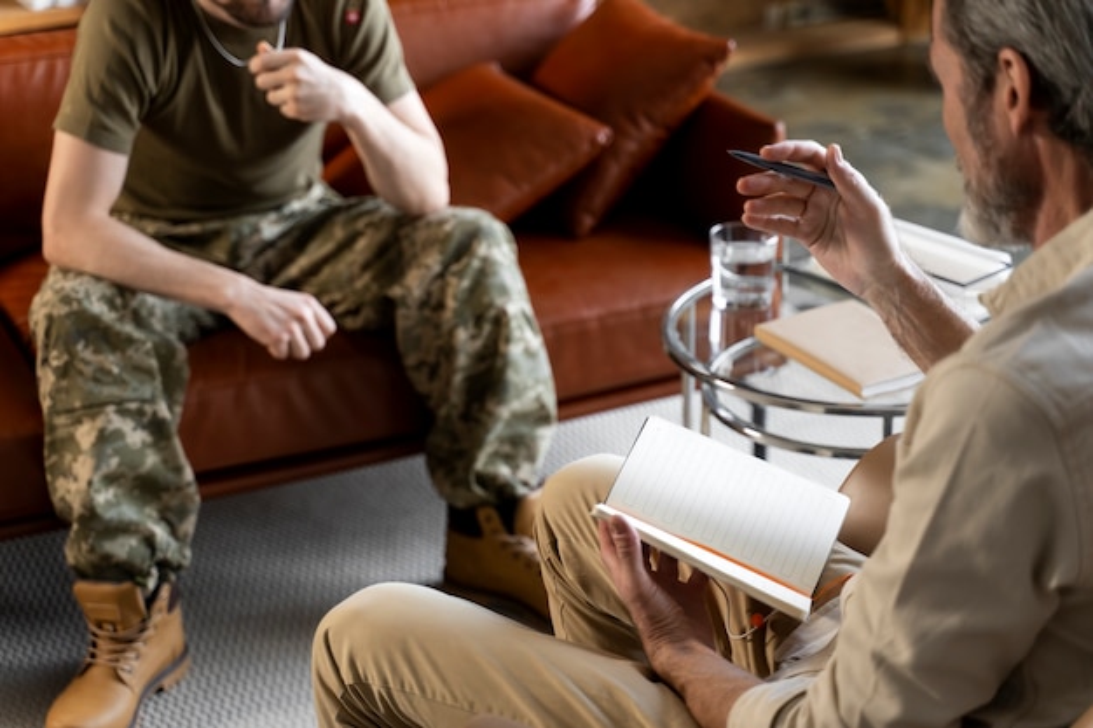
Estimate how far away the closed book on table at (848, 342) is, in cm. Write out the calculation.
Edge pixels: (754, 330), (922, 377)
True size ~ 23.6 cm
Apparent size = sqrt((922 - 754)**2 + (377 - 330)**2) = 174 px
Focal length ~ 1480 px
Depth = focal length * true size / apparent size = 1480 * 23.6 / 174 = 200.7 cm
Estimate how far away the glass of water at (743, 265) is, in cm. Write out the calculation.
Edge pixels: (738, 222), (738, 307)
True size ~ 12.8 cm
Apparent size = 307 - 222 = 85 px
Depth = focal length * true size / apparent size = 1480 * 12.8 / 85 = 222.9 cm
